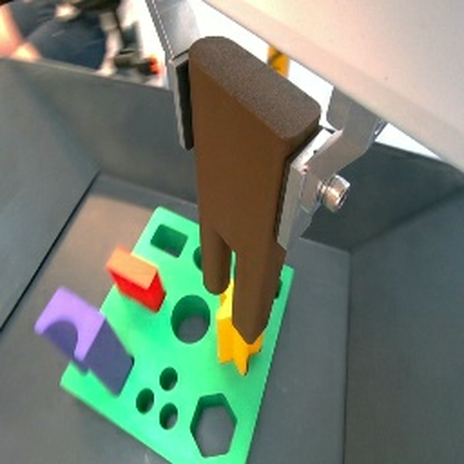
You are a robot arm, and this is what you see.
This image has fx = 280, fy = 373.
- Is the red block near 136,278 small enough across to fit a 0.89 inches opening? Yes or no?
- No
